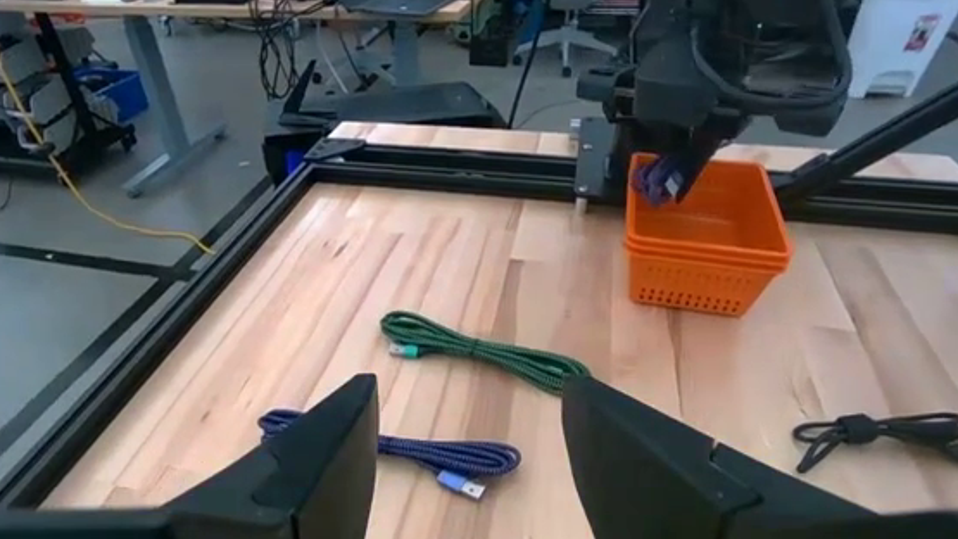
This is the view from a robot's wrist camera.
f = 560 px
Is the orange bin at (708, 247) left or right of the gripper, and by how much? Right by 7.9 in.
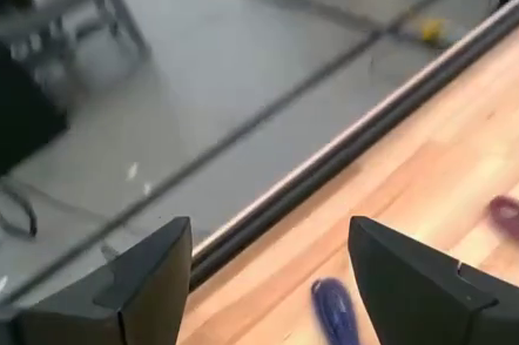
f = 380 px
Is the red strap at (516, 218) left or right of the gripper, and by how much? Right by 8.9 in.
